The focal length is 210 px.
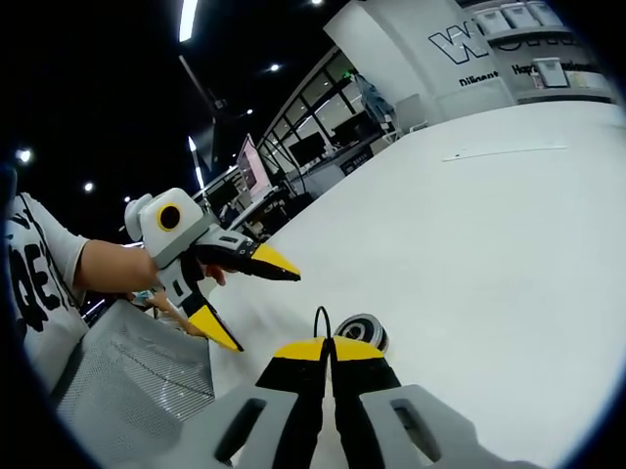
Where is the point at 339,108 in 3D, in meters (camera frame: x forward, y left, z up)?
(3.212, -0.331, 2.374)

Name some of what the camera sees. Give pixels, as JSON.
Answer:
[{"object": "thin black rubber ring", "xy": [322, 319]}]

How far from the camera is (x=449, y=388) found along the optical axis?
0.081 meters

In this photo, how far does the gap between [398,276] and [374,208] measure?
0.203 metres

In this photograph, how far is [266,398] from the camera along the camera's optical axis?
0.049 m

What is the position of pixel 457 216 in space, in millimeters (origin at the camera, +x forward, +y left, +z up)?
(209, -162, 28)

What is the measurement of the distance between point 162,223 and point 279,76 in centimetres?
396.8

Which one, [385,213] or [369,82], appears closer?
[385,213]

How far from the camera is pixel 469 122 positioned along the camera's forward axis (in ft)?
1.729

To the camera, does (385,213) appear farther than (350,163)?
No

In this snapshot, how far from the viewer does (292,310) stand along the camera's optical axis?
0.252 metres

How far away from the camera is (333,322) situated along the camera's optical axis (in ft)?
0.635

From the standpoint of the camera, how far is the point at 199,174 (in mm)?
3985

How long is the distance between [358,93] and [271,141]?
272.3 cm

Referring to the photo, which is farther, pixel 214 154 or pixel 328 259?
pixel 214 154

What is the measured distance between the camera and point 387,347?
5.37 inches

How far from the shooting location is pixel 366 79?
184.8 centimetres

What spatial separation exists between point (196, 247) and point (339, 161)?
1926mm
